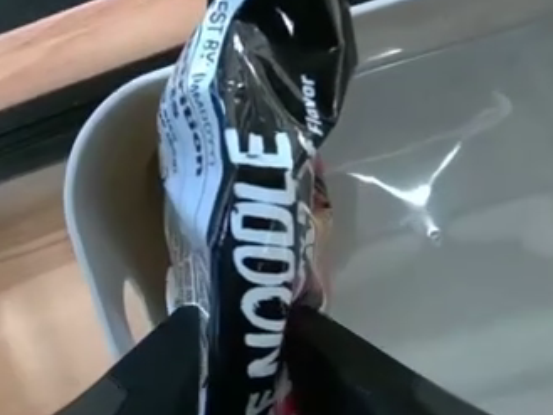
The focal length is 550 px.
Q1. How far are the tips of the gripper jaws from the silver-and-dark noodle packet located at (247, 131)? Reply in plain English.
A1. The silver-and-dark noodle packet located at (247, 131) lies roughly 0.042 metres from the fingertips.

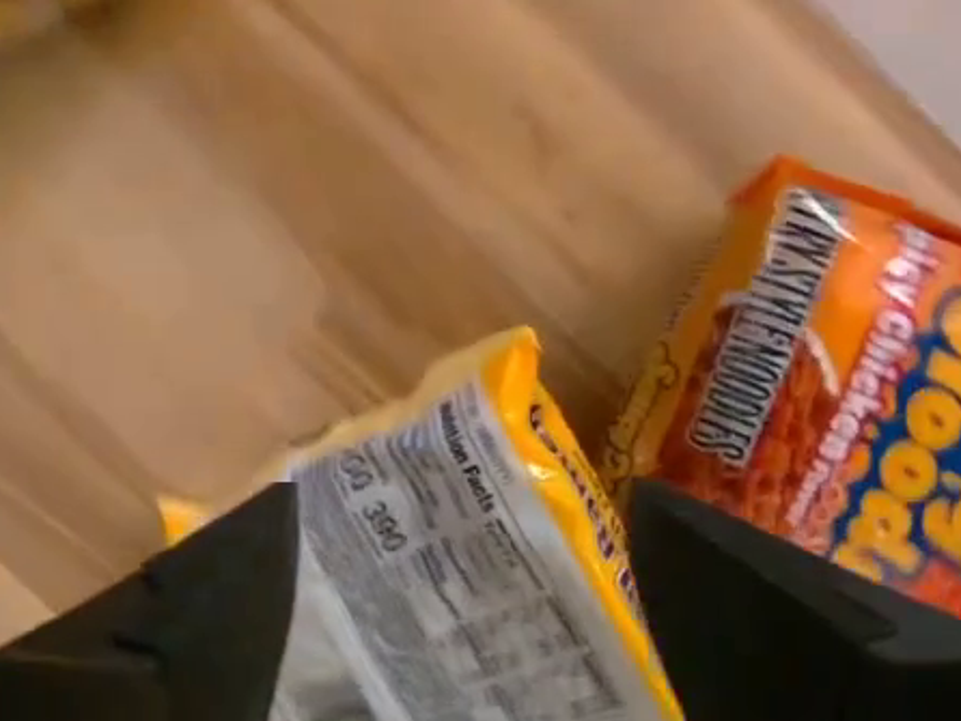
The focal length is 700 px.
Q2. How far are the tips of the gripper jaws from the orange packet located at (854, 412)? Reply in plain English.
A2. The orange packet located at (854, 412) lies roughly 0.109 metres from the fingertips.

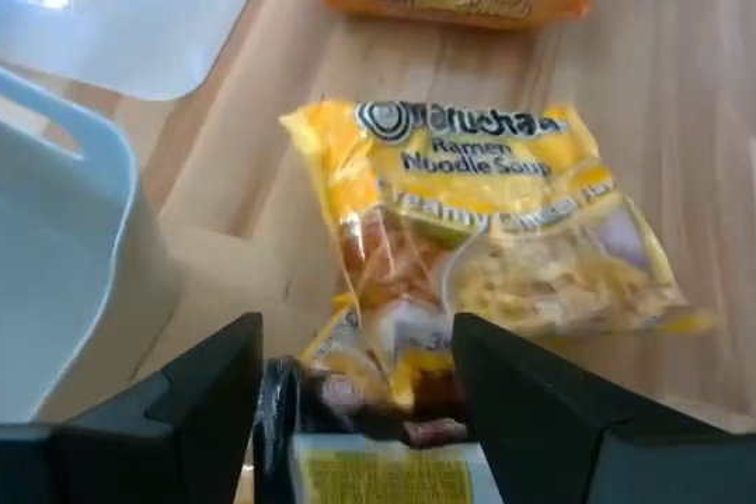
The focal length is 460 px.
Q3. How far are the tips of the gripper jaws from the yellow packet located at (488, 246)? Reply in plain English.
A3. The yellow packet located at (488, 246) lies roughly 0.066 metres from the fingertips.

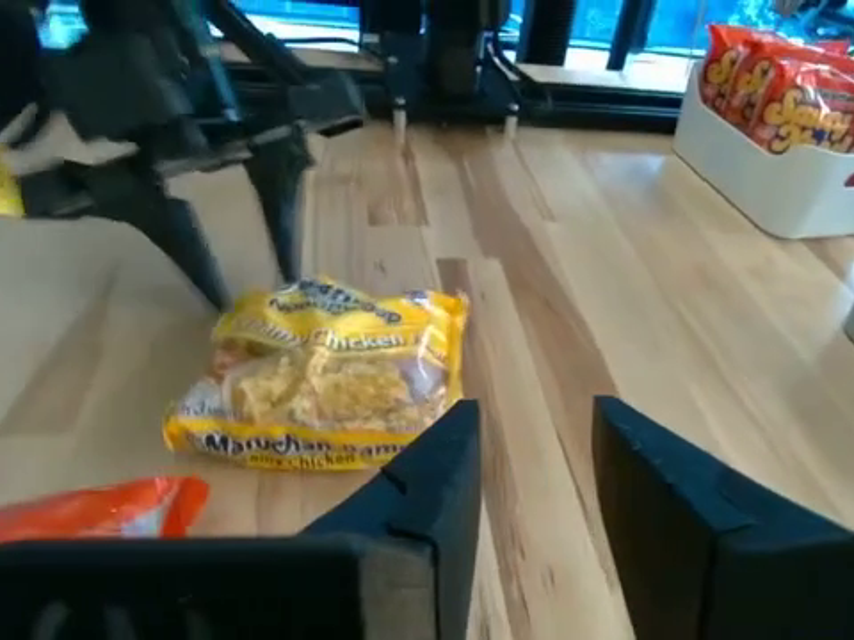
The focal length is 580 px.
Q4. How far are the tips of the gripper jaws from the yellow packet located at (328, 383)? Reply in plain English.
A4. The yellow packet located at (328, 383) lies roughly 0.156 metres from the fingertips.

